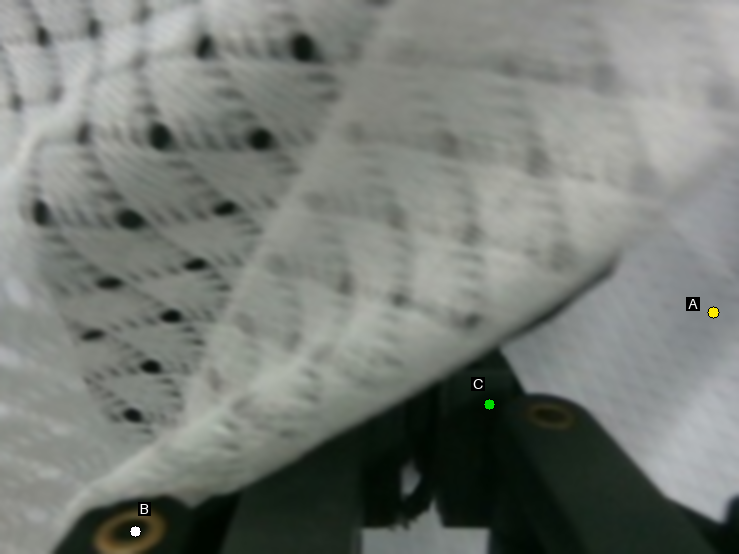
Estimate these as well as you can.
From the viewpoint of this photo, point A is 174 mm away.
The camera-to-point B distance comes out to 53 mm.
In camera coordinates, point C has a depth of 74 mm.
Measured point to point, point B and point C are 43 mm apart.
